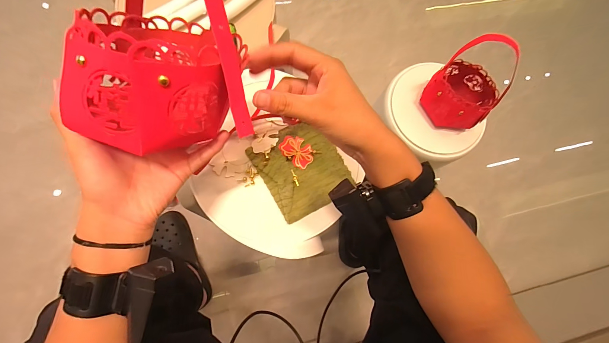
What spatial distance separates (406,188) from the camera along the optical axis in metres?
0.263

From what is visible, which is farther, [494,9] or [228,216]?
[494,9]

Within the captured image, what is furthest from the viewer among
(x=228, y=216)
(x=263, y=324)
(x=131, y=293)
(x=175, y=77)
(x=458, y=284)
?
(x=263, y=324)

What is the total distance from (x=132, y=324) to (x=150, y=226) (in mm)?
80

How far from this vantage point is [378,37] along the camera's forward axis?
98.2cm

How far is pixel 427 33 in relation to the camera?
100.7cm

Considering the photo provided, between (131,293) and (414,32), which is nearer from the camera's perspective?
(131,293)

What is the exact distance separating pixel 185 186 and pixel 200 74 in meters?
0.228

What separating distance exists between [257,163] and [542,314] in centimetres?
115.0

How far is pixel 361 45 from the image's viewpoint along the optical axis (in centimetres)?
96.6

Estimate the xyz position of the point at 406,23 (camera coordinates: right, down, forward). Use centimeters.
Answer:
(37.1, -53.7, 101.4)

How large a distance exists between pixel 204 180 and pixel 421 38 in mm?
961

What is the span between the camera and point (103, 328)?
0.800 ft

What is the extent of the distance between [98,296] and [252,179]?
0.214m

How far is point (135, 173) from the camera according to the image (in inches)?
10.11

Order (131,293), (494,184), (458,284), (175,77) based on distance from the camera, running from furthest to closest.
(494,184), (458,284), (131,293), (175,77)

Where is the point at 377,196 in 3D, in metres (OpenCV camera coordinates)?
(0.075, 0.025, 0.287)

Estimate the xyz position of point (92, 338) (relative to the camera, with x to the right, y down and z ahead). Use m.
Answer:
(-0.181, 0.143, 0.239)

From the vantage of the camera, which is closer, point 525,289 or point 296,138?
point 296,138

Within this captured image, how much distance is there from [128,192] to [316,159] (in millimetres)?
241

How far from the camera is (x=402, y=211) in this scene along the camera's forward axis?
0.269m

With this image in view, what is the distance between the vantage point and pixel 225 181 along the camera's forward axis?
39.7 cm

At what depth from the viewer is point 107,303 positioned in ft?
0.771
